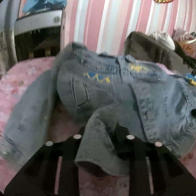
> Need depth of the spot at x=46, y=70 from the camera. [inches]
12.3 inches
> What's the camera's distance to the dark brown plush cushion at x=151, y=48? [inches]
22.7 inches
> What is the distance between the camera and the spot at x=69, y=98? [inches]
6.4 inches
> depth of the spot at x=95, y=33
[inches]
29.4 inches
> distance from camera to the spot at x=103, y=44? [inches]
33.0 inches
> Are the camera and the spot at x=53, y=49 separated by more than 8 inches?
yes
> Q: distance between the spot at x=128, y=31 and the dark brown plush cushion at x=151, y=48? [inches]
14.5 inches
